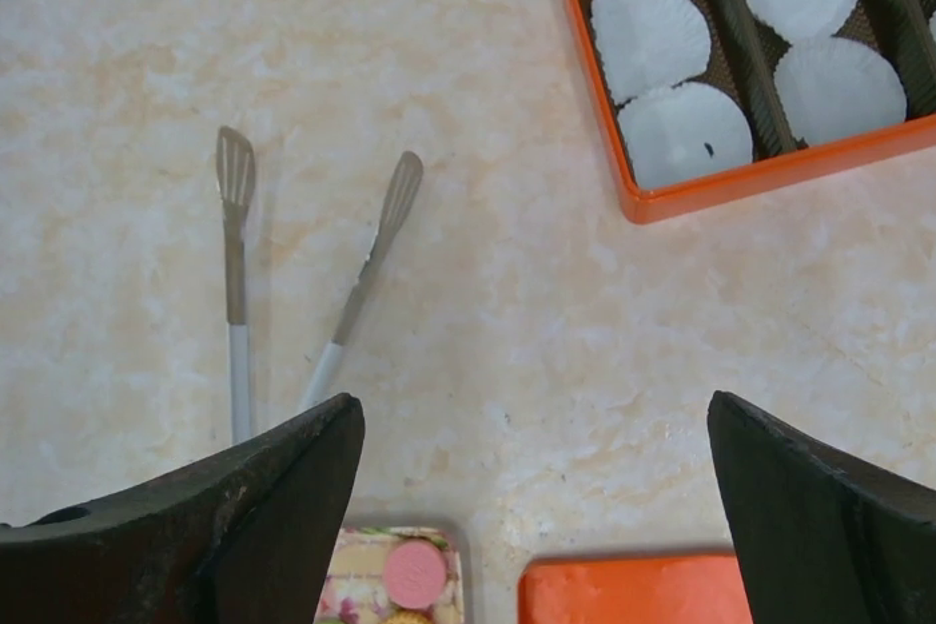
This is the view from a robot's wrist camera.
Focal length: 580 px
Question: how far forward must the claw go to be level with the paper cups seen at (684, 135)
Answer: 11.6 inches

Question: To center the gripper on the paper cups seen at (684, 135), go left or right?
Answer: right

